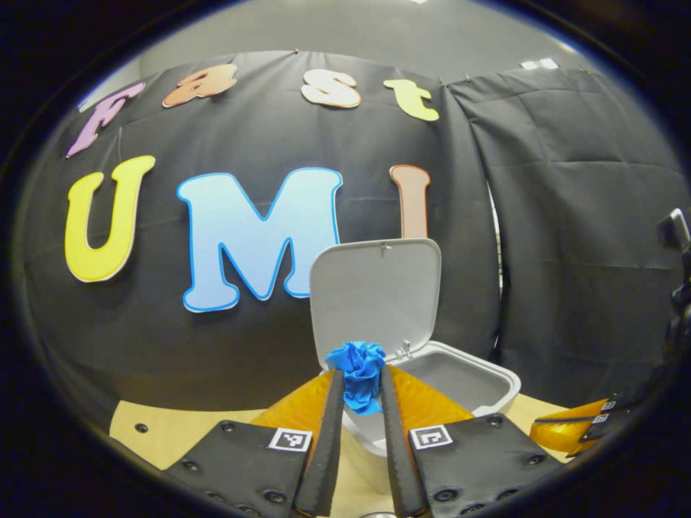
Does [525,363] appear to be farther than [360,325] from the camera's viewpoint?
Yes

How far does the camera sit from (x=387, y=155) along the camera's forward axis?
0.614 metres

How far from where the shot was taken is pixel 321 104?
0.551 m

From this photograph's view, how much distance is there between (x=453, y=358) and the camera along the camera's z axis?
0.287m

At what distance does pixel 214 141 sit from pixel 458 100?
104.8cm

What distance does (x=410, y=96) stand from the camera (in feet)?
2.283

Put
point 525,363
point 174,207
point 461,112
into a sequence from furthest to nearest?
point 461,112
point 525,363
point 174,207

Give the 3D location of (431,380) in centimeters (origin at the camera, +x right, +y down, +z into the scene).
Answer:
(13.8, 22.5, 30.9)

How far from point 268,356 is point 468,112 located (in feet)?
4.122

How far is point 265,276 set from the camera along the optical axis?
459mm

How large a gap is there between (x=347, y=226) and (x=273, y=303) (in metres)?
0.265

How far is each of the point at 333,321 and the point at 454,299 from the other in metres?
0.547

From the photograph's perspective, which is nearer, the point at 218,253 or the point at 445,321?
the point at 218,253

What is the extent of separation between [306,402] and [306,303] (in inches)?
16.07

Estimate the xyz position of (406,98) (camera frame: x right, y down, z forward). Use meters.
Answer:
(0.230, -0.733, 0.687)

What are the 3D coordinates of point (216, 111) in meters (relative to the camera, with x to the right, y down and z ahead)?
(-0.363, -0.460, 0.432)

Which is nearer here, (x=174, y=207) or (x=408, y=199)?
(x=174, y=207)

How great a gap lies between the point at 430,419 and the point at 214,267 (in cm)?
46.9

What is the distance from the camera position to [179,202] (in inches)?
15.67

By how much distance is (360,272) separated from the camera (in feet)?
0.899

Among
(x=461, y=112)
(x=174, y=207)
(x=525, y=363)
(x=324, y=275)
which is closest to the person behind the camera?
(x=324, y=275)

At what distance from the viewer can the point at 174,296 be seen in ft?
1.273

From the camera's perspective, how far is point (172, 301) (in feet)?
1.264
